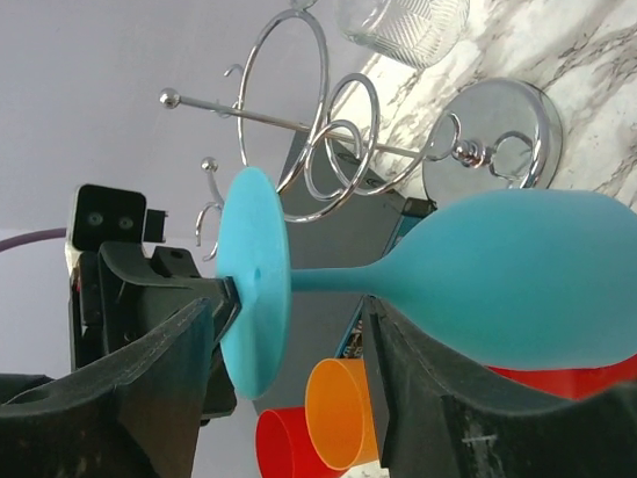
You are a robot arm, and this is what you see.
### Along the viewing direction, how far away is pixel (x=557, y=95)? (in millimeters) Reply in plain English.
398 mm, roughly.

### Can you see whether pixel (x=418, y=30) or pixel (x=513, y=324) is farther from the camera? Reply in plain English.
Pixel (x=418, y=30) is farther.

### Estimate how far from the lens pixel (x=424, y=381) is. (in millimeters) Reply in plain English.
Approximately 81 mm.

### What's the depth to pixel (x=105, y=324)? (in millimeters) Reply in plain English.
Close to 214 mm.

